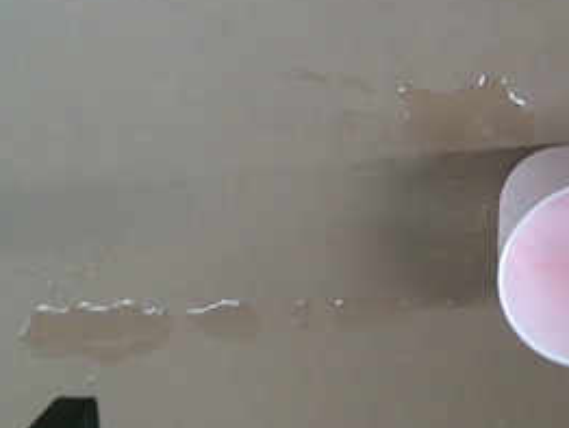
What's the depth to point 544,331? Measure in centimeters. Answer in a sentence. The estimated depth of point 544,331 from the camera is 33.1 cm.
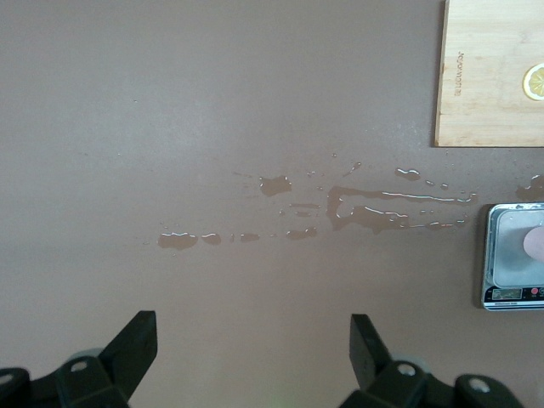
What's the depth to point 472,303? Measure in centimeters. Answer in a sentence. The estimated depth of point 472,303 from the camera is 63.2 cm.
